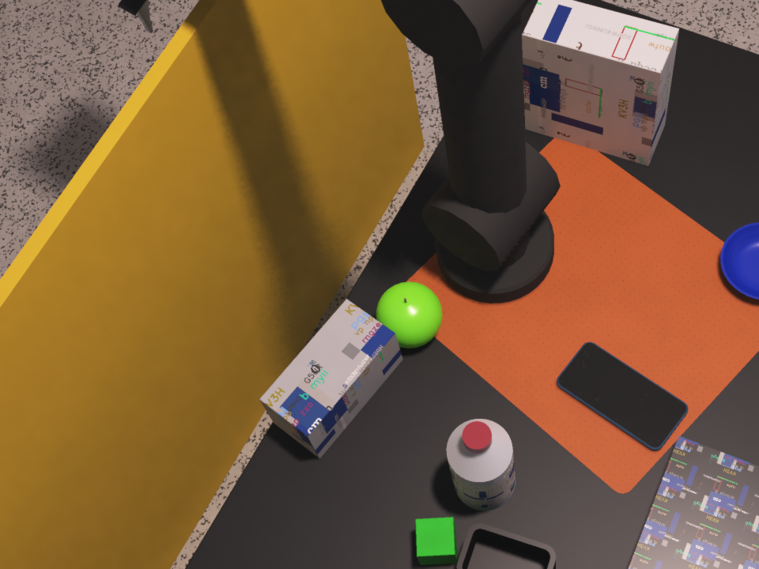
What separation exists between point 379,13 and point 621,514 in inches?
35.11

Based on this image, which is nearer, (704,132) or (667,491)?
(667,491)

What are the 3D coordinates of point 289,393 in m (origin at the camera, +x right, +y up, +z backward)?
(-0.100, -0.123, -1.387)

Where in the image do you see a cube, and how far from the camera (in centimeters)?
(436, 540), 133.5 centimeters

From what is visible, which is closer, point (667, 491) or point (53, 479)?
point (667, 491)

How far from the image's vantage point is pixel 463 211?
1.345m

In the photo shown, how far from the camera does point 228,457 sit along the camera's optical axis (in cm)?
207.0

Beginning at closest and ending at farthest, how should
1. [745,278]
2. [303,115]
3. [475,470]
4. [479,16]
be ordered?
[479,16], [475,470], [745,278], [303,115]

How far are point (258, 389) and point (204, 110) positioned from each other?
663 mm

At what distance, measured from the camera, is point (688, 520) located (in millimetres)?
1326

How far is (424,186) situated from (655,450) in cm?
44.2

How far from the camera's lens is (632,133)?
4.908 ft

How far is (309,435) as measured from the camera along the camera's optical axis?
136.6 cm

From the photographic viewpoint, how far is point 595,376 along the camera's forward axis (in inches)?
56.18

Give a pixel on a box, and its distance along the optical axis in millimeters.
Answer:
[597,77], 1426 millimeters

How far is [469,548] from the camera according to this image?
1.328 m

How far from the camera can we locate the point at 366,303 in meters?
1.514

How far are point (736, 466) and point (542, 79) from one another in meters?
0.499

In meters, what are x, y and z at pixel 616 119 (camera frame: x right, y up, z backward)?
(0.284, 0.197, -1.485)
